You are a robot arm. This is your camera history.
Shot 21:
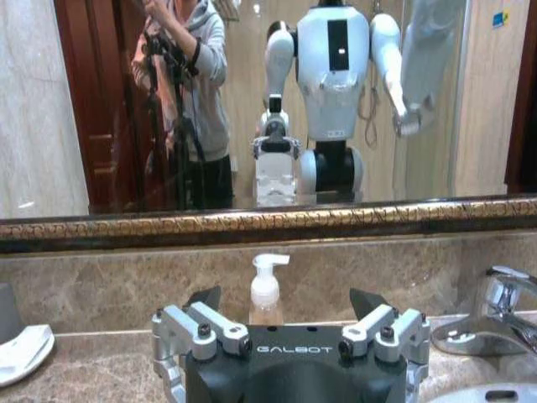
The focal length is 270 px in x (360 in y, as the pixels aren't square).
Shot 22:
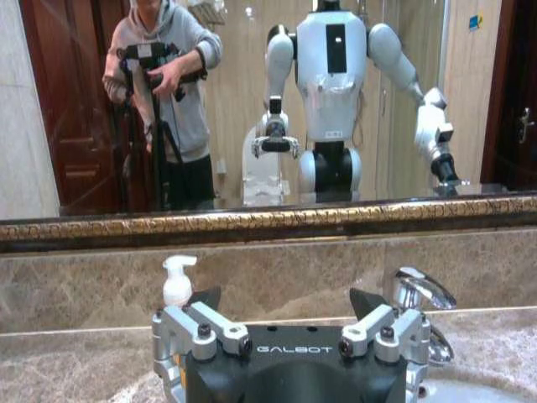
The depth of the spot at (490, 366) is 0.383 m.
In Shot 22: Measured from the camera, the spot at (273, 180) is 2.294 m away.
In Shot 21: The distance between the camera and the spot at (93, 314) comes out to 0.463 m.
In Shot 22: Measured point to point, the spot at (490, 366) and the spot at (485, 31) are 1.514 m apart.
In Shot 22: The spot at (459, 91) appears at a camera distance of 1.559 m.
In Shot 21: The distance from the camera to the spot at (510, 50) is 1.372 m.
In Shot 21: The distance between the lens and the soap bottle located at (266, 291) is 0.348 m.
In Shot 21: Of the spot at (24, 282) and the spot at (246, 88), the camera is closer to the spot at (24, 282).
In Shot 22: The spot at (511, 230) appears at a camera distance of 0.447 m.
